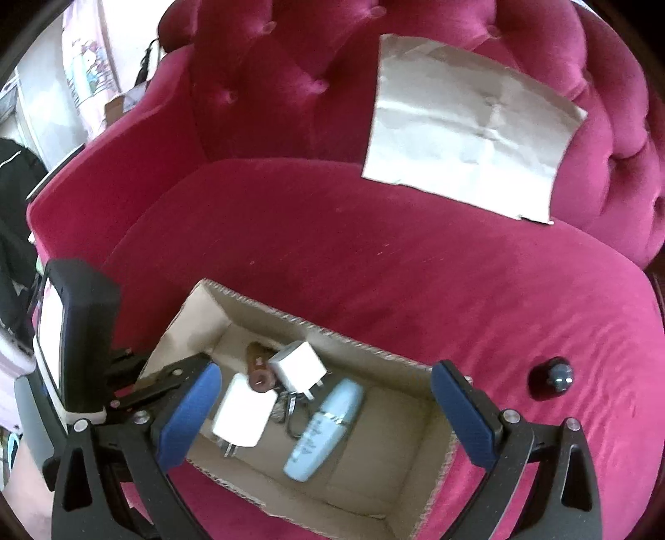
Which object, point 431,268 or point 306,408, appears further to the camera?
point 431,268

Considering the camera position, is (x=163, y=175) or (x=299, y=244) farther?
(x=163, y=175)

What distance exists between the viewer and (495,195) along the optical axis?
0.299m

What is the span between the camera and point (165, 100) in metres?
0.332

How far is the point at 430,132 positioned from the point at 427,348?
0.979 feet

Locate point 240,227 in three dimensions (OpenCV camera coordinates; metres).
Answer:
(-0.117, -0.081, 0.319)

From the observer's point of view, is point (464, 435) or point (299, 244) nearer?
point (464, 435)

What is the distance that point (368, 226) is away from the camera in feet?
0.969

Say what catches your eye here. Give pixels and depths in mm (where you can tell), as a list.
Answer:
- charger [297,366]: 177 mm
- flat cardboard sheet [470,125]: 271 mm
- dark key ring [291,409]
- box [432,490]: 98 mm

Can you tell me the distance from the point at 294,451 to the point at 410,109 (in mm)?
421

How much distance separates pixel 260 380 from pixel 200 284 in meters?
0.094

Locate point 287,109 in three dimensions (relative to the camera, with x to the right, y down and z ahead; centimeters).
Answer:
(-7.1, -31.0, 36.2)

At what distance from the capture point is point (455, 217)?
295mm

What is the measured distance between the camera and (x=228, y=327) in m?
0.238

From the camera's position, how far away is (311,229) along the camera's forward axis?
11.87 inches

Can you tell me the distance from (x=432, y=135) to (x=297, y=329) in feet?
1.078

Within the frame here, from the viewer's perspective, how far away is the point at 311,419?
0.185 meters

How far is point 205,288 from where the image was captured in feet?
0.637
